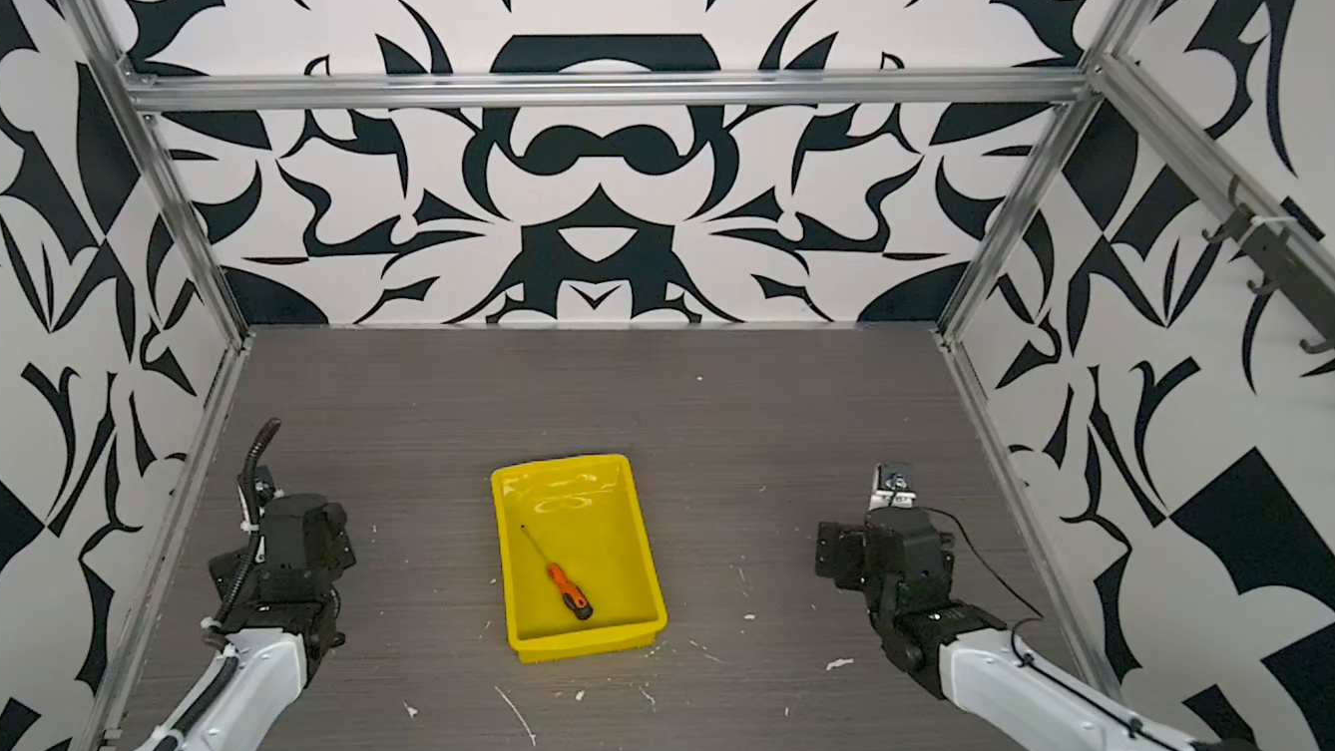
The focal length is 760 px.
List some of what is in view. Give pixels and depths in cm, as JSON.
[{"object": "orange black screwdriver", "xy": [572, 600], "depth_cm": 91.3}, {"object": "yellow plastic bin", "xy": [582, 575], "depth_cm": 94.6}]
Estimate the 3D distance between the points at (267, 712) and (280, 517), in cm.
18.2
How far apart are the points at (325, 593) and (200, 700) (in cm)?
21.4
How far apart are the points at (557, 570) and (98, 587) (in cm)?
55.9
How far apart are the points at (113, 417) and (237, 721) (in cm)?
61.1
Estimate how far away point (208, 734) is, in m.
0.486
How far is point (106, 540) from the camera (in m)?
0.942
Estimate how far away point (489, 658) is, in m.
0.893
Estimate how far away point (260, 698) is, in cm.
55.3
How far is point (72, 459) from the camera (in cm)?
88.5
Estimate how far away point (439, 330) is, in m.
1.263
